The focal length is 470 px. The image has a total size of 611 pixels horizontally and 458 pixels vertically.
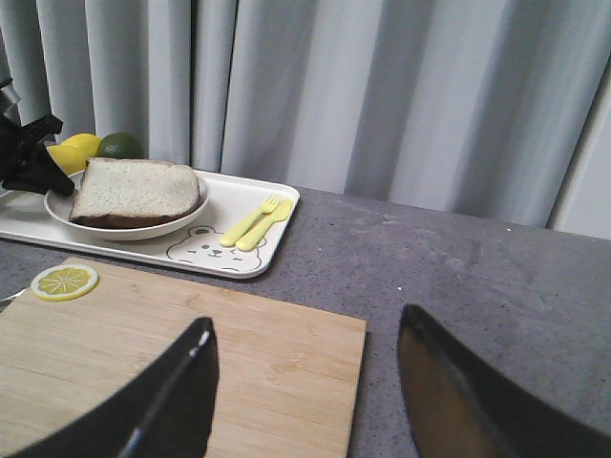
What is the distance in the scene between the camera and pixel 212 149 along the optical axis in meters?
0.801

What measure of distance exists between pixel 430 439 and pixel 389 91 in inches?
26.96

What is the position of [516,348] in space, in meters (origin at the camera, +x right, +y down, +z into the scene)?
(0.214, 0.131, 0.474)

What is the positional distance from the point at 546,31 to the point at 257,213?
0.471 m

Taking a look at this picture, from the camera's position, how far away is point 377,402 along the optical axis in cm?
39.3

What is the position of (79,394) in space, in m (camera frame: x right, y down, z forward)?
(-0.166, 0.131, 0.352)

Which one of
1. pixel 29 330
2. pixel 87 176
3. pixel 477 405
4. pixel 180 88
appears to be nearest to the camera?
pixel 477 405

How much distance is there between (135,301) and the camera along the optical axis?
1.491ft

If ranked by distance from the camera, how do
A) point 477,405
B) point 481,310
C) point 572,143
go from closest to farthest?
point 477,405 < point 481,310 < point 572,143

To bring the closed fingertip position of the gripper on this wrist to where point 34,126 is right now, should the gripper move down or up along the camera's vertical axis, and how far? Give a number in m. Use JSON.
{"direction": "up", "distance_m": 0.140}

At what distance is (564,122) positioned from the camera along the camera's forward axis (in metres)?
0.679

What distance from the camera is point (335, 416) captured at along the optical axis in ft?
1.171

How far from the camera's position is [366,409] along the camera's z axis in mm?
385

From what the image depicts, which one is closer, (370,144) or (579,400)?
(579,400)

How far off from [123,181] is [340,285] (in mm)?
298

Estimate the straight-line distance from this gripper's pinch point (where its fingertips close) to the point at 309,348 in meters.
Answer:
0.314

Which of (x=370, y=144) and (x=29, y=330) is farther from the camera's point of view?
(x=370, y=144)

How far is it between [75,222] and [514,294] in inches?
20.55

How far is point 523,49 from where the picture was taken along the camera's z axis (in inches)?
26.17

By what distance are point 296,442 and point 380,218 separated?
42.8cm

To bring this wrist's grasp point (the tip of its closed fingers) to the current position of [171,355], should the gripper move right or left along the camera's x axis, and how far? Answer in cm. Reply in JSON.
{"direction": "left", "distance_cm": 2.8}

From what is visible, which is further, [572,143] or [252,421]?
[572,143]

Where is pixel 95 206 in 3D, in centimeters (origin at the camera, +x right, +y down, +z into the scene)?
(-24.2, -1.3, 55.3)

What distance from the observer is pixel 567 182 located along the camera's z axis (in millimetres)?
721

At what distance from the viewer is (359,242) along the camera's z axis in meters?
0.637

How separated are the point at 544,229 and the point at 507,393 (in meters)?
0.740

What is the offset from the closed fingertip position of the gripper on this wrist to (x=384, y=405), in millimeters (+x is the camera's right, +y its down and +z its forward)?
(65, 123, 275)
